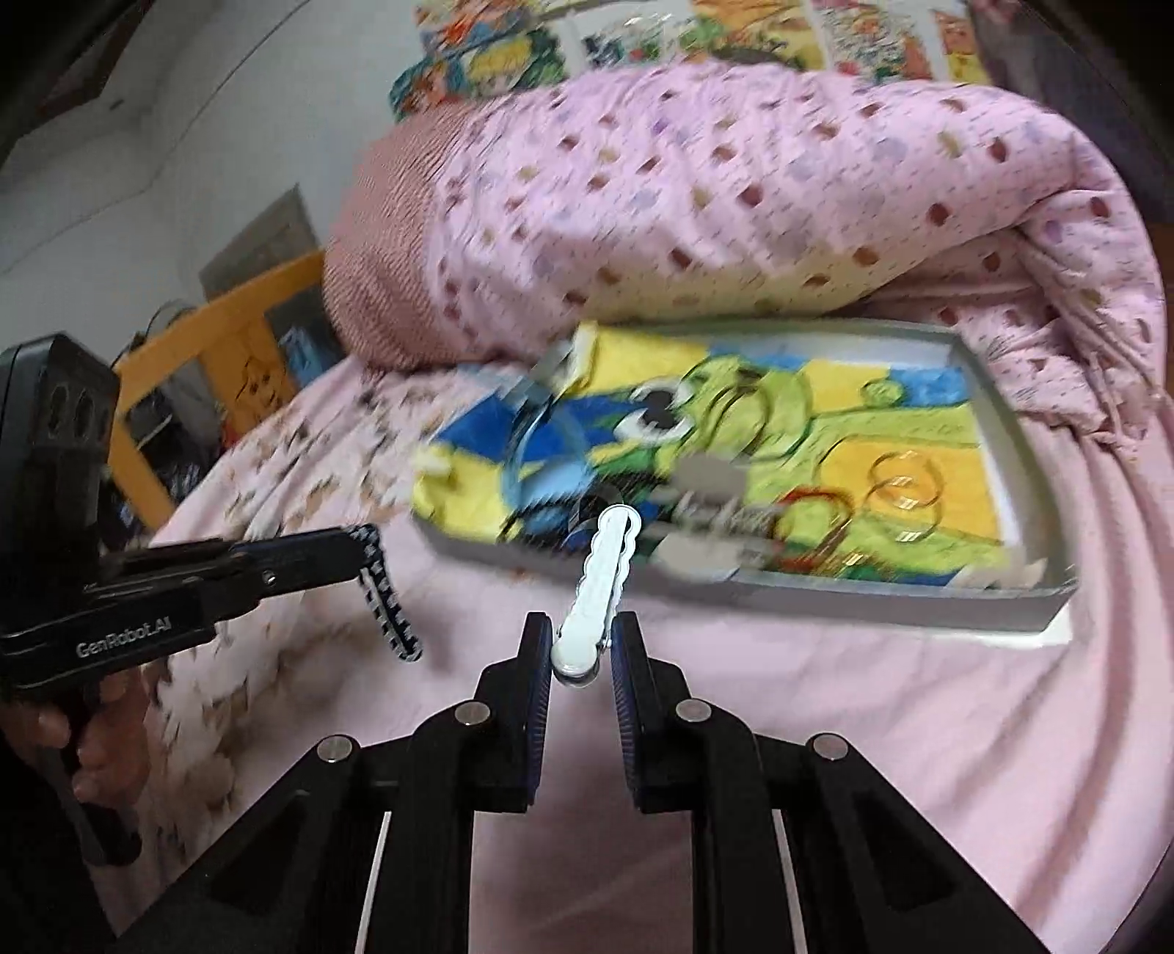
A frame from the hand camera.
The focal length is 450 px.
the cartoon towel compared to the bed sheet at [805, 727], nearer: the bed sheet
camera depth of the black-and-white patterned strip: 15.6 centimetres
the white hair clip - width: 1.3 centimetres
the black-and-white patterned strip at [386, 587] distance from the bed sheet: 16.4 centimetres
